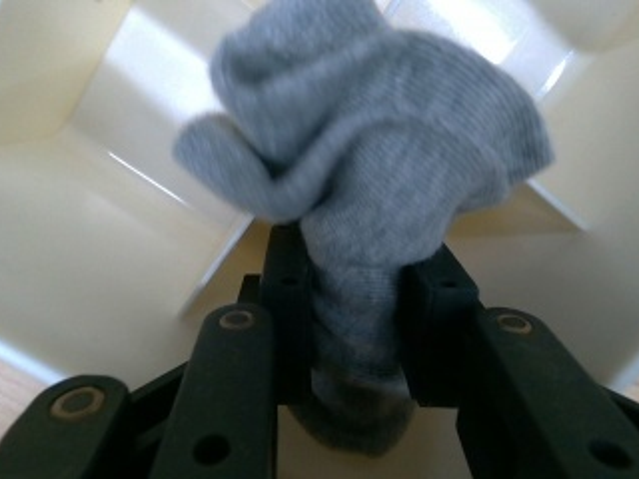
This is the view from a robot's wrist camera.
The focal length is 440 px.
Question: What distance is the cream divided box at pixel (18, 248) from the camera at?
Answer: The scene depth at the cream divided box at pixel (18, 248) is 7.8 cm.

Question: What's the depth of the grey knitted sock at pixel (370, 170) in this frame?
Answer: The scene depth at the grey knitted sock at pixel (370, 170) is 7.9 cm.

Question: Need depth of the surface at (102, 240) from the camera.
Answer: Measured from the camera, the surface at (102, 240) is 10.0 cm away.

Question: Is the gap between the camera and the surface at (50, 304) smaller than 10 cm? (yes/no)
Answer: Yes

